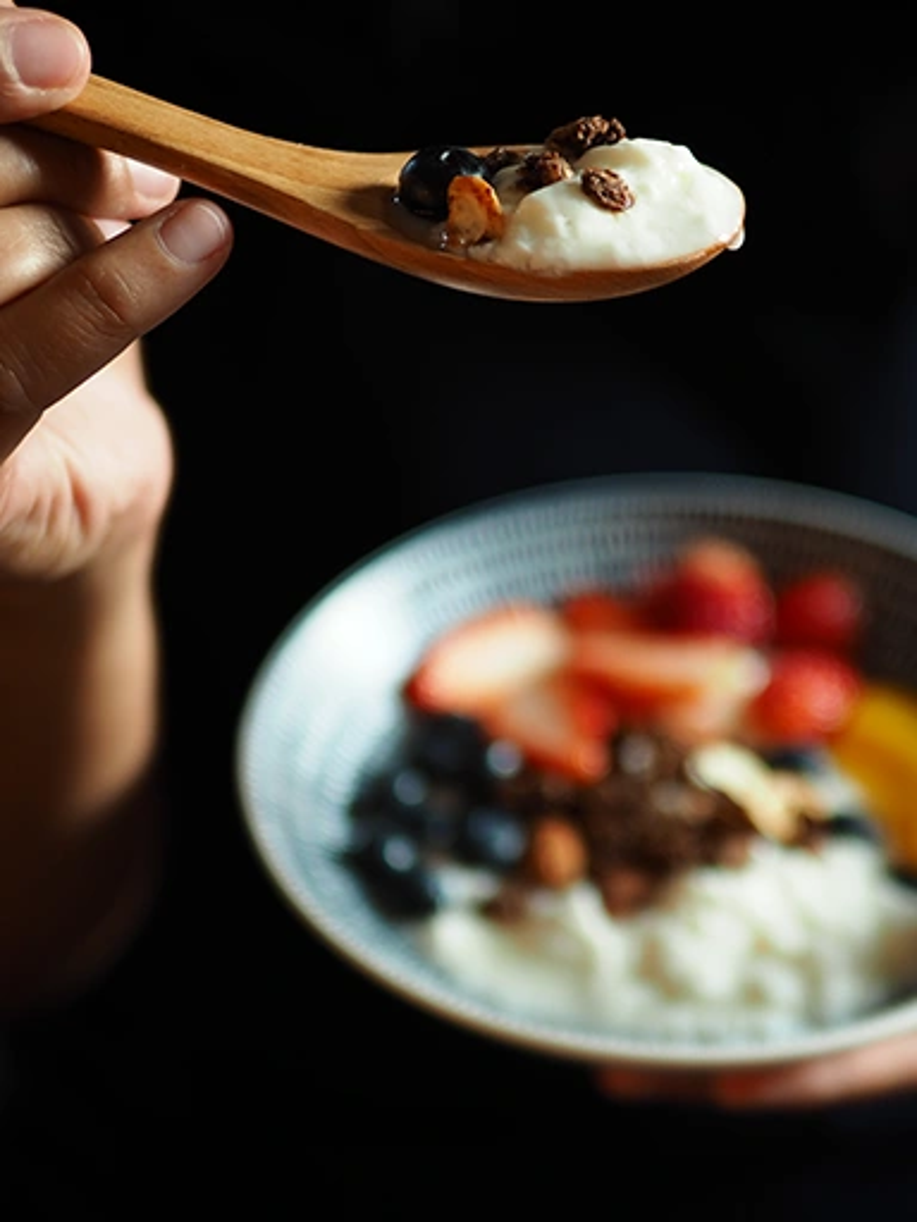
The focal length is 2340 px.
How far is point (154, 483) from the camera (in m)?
0.43
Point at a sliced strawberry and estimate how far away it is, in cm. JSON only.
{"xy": [665, 667], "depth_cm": 53.0}
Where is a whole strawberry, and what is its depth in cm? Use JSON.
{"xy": [715, 593], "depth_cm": 54.3}
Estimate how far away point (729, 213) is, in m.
0.36
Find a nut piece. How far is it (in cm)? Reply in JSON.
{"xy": [555, 853], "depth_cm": 48.6}
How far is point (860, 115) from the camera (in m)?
0.60
